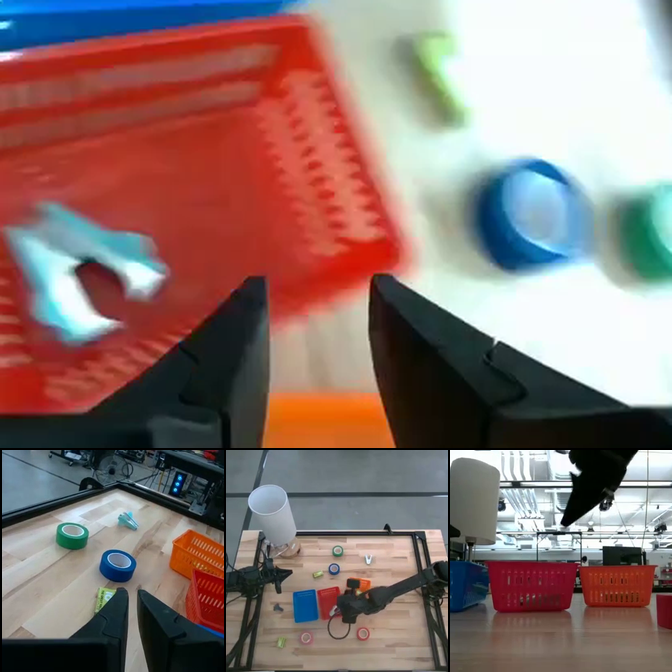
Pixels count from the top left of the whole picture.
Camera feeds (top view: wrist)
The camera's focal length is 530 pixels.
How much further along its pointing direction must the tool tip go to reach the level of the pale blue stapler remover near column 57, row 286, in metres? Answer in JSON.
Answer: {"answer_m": 0.082}
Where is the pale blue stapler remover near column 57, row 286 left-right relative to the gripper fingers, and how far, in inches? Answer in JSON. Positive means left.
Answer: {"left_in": 3.7}
